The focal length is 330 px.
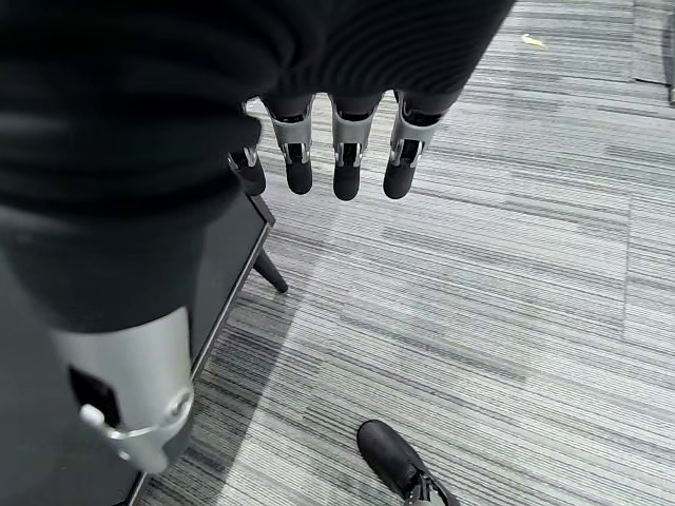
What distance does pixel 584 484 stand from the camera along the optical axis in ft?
1.505

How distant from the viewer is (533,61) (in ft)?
2.678

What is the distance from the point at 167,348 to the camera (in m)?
0.071

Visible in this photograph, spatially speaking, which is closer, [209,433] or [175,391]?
[175,391]

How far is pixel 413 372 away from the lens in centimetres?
56.7

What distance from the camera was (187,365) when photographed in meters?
0.080

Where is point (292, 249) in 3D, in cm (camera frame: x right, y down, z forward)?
(-6.6, -4.4, 74.0)

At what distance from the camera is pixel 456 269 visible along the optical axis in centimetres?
63.1

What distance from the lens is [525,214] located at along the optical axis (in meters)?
0.649

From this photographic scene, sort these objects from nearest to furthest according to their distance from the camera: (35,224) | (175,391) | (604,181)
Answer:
(35,224)
(175,391)
(604,181)

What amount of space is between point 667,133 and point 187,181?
0.965m

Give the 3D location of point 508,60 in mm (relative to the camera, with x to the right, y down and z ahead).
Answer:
(465, -521, 835)

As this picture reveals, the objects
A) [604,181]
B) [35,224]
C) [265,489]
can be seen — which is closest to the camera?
[35,224]

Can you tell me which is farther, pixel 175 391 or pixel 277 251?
pixel 277 251

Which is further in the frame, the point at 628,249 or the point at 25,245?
the point at 628,249

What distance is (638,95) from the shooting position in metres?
0.708

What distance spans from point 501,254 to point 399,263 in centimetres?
18.6

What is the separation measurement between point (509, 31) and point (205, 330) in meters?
1.062

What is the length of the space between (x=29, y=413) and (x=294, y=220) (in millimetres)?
595

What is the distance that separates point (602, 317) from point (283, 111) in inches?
25.26

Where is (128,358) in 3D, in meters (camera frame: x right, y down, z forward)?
(-0.038, 0.018, 0.066)

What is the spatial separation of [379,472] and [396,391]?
4.82 inches

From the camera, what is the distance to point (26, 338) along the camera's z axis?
22.8 cm
